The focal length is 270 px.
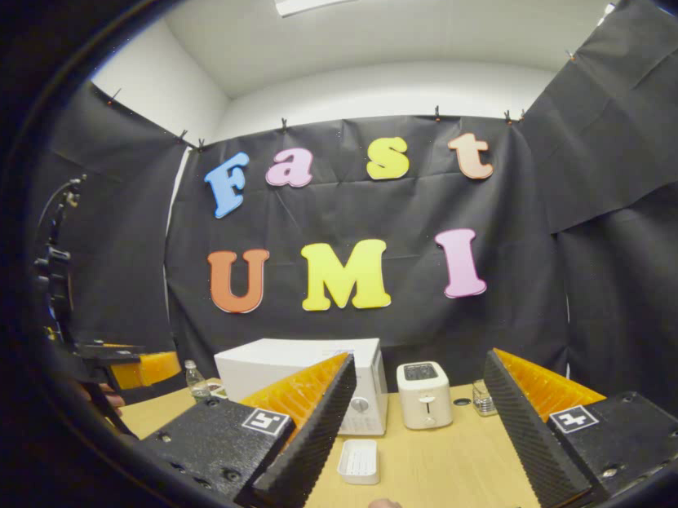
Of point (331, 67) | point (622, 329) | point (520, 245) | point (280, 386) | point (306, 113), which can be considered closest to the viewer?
point (280, 386)

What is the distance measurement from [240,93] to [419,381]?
257.1 centimetres

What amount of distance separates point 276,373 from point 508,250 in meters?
0.96

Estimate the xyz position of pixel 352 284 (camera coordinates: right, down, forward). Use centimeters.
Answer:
(4.9, 13.6, 103.7)

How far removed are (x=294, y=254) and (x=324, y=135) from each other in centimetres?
70.3

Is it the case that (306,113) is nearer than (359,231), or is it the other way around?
(359,231)

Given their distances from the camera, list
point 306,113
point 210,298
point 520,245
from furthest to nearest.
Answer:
point 306,113
point 210,298
point 520,245

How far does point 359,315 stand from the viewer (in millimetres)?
1002

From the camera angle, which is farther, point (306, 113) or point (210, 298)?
point (306, 113)

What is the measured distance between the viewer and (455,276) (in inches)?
36.67

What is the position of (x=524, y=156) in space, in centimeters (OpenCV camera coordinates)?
(84.3, -54.1, 93.1)

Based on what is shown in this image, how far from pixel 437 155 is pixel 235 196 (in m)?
1.00

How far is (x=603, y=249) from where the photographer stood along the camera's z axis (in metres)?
0.52

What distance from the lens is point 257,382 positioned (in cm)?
58.3

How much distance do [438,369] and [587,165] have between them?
37.12 inches

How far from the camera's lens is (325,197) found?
1.15m

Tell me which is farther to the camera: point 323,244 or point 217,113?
point 217,113

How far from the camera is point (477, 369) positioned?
0.82 meters

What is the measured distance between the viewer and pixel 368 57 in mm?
1497

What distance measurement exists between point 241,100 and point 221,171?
3.164 ft

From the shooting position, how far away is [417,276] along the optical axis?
0.98m

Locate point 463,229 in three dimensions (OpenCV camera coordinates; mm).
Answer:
(499, -114, 965)

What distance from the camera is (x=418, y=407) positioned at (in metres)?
0.51
